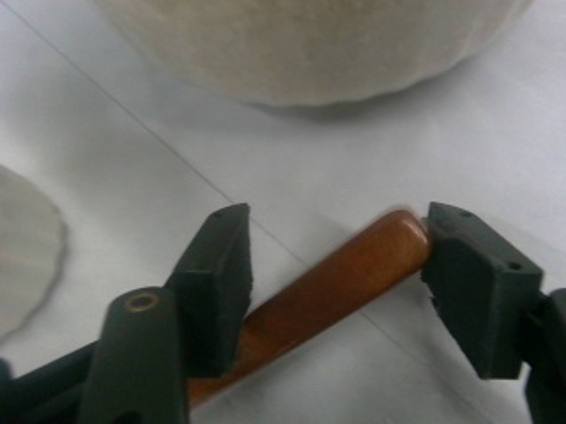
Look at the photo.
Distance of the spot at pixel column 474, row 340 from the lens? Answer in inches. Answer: 2.8 inches.
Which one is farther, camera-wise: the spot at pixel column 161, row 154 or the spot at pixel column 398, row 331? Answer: The spot at pixel column 161, row 154.
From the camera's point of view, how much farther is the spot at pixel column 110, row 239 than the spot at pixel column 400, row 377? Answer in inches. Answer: 1.3 inches.
